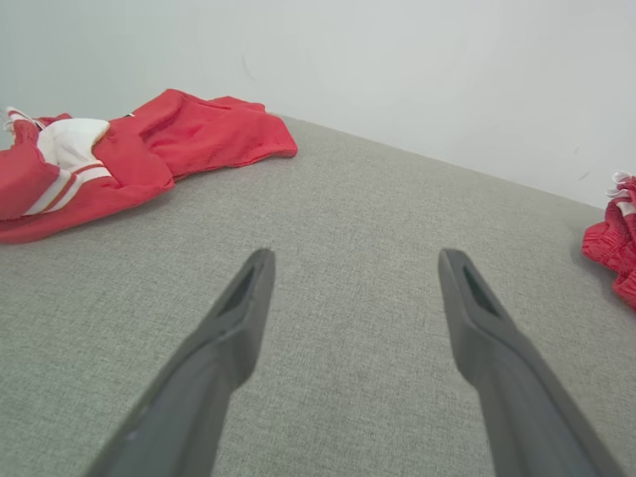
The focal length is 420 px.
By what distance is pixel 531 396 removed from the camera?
0.061 meters

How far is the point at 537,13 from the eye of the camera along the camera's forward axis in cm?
51.6

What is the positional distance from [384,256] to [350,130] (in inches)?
15.65

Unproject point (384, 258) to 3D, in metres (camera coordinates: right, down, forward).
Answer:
(0.048, 0.014, 0.290)

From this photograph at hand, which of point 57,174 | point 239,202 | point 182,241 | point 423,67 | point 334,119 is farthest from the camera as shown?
point 334,119

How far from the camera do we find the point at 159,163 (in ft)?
1.013

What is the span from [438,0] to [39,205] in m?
0.528

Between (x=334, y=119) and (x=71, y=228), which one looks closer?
(x=71, y=228)

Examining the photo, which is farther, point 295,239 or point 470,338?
point 295,239

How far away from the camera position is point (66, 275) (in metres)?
0.249

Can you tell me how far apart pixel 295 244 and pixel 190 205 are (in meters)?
0.088

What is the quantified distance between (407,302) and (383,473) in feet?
0.344

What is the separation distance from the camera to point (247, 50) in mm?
619

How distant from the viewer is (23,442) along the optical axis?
186mm

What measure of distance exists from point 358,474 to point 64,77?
770 mm

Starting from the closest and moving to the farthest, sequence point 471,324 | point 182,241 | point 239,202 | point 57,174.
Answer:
point 471,324 < point 57,174 < point 182,241 < point 239,202

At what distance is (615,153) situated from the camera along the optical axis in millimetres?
577

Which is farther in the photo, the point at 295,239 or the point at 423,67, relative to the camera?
the point at 423,67

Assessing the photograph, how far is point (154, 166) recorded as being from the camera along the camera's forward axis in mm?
305

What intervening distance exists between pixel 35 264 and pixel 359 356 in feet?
0.660

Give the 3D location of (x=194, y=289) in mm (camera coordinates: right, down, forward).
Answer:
(-74, 30, 249)

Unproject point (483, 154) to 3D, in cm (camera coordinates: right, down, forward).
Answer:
(26.1, -13.3, 62.1)

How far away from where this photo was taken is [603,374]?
9.27 inches
